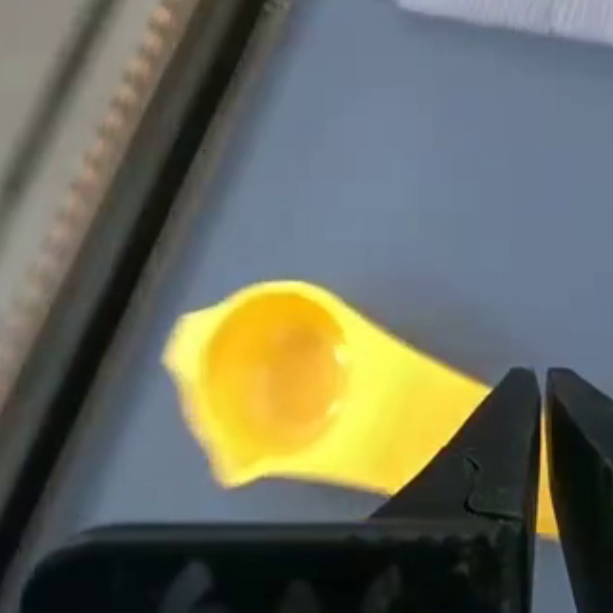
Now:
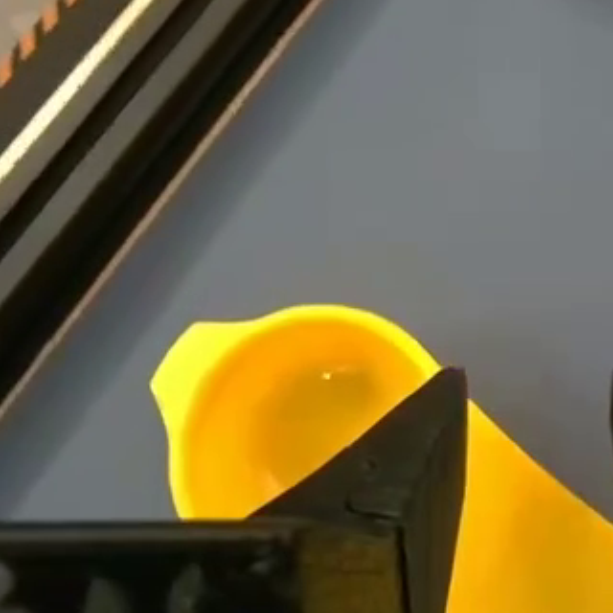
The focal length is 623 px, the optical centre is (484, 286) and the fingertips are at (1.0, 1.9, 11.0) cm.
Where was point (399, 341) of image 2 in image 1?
[327, 304]
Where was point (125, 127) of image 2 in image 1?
[139, 188]
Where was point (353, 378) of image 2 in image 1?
[302, 331]
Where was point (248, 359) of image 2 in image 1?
[230, 331]
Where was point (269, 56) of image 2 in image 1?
[211, 121]
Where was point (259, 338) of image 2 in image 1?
[234, 314]
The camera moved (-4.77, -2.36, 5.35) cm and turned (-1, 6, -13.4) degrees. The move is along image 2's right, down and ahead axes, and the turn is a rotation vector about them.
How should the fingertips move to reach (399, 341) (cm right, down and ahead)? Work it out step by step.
Same point in image 1: (327, 304)
Lens distortion: small
Without the rotation = (327, 304) rotated by (1, -6, 13.4) degrees = (257, 248)
Parallax in x = 257 − 399 = -142 px
Pixels from centre = 257 − 484 = -227 px
Depth = (focal length × move right − pixels from centre × move ahead) ÷ parallax = (623 × (-4.77) − (-227) × 5.35) ÷ (-142) = (-2971.71 − (-1214.45)) ÷ (-142) = -1757.26 ÷ (-142) = 12.4 cm
Right of the camera = (x − centre x) × depth ÷ focal length = (399 − 484) × 12.4 ÷ 623 = -1.7 cm
Down from the camera = (y − centre y) × depth ÷ focal length = (341 − 286) × 12.4 ÷ 623 = 1.1 cm
Offset = (right, down, depth) − fingertips = (-1.7, 1.1, 12.4) − (1.0, 1.9, 11.0) = (-2.7, -0.8, 1.4) cm
Is that point where the fingertips would close? no
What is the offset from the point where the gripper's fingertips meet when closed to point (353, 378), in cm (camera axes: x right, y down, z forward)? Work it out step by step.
Same point in image 1: (302, 331)
Lens distortion: small
Without the rotation = (302, 331) rotated by (1, -6, 13.4) degrees = (225, 269)
Parallax in x = 225 − 353 = -128 px
Pixels from centre = 225 − 484 = -259 px
Depth = (focal length × move right − pixels from centre × move ahead) ÷ parallax = (623 × (-4.77) − (-259) × 5.35) ÷ (-128) = (-2971.71 − (-1385.65)) ÷ (-128) = -1586.06 ÷ (-128) = 12.4 cm
Right of the camera = (x − centre x) × depth ÷ focal length = (353 − 484) × 12.4 ÷ 623 = -2.6 cm
Down from the camera = (y − centre y) × depth ÷ focal length = (378 − 286) × 12.4 ÷ 623 = 1.8 cm
Offset = (right, down, depth) − fingertips = (-2.6, 1.8, 12.4) − (1.0, 1.9, 11.0) = (-3.6, -0.1, 1.4) cm
Is that point where the fingertips would close? maybe
